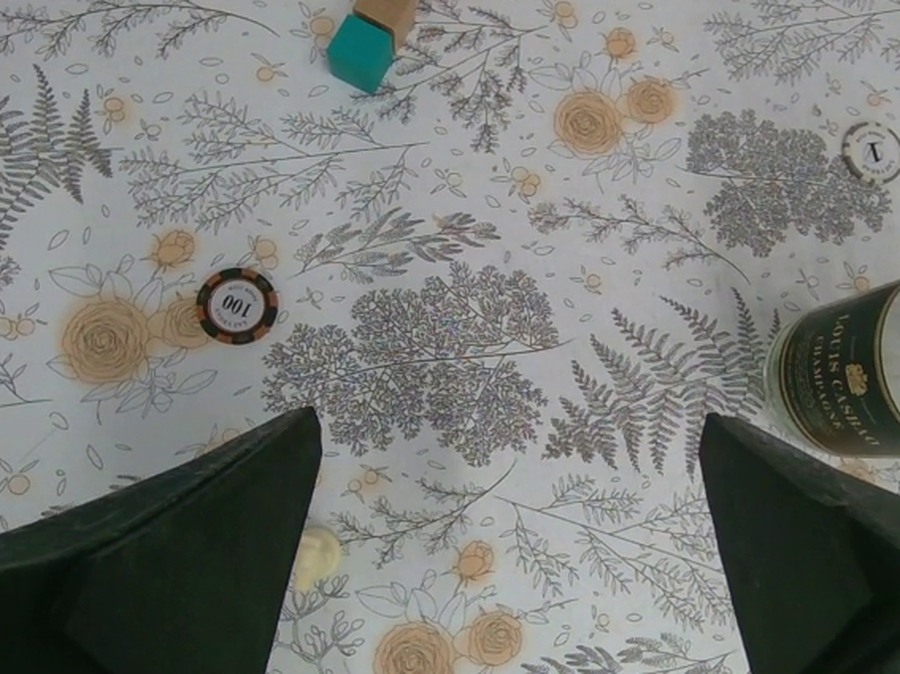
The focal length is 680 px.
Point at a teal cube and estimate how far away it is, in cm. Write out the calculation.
Position in the image: (359, 53)
Edges: (346, 82), (374, 25)
Span in pixels = √((374 - 346)² + (82 - 25)²) = 64 px
Real span ≈ 3.2 cm
Depth = focal length · real span / span in pixels = 680 · 3.2 / 64 = 34.0 cm
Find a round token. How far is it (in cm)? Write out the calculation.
Position in the image: (237, 297)
Edges: (197, 306), (276, 306)
Span in pixels = 276 - 197 = 79 px
Real span ≈ 3.9 cm
Depth = focal length · real span / span in pixels = 680 · 3.9 / 79 = 33.6 cm
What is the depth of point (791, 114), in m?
0.410
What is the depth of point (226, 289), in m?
0.344
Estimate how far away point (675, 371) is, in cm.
37.6
